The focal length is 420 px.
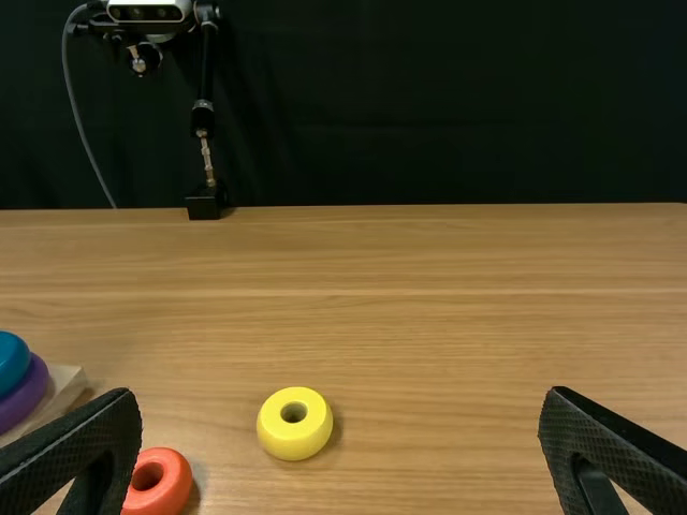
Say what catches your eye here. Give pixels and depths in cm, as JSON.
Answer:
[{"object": "black curtain", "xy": [429, 102], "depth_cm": 65.7}, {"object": "wooden table", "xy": [429, 259], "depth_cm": 47.8}]

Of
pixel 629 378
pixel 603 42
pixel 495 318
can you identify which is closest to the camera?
pixel 629 378

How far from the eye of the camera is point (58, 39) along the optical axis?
651 millimetres

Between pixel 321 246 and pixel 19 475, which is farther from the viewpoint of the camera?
pixel 321 246

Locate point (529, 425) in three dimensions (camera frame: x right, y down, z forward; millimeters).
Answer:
(129, 111, 277)

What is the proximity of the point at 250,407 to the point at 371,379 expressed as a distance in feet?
0.303

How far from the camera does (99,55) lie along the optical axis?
65.4cm

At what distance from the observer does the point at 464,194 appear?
72.2 centimetres

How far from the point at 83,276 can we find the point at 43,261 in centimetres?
8.1

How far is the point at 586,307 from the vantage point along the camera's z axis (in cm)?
38.8

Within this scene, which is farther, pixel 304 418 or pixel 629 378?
pixel 629 378

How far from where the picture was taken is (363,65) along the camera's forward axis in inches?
25.26

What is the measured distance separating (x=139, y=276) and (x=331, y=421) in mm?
307

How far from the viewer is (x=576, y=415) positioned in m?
0.079

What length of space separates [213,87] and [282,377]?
0.474 m

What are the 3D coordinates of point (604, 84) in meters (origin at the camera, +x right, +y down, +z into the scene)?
(0.405, -0.265, 0.622)

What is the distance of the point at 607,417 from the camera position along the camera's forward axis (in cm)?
7.3

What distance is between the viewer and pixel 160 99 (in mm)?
675
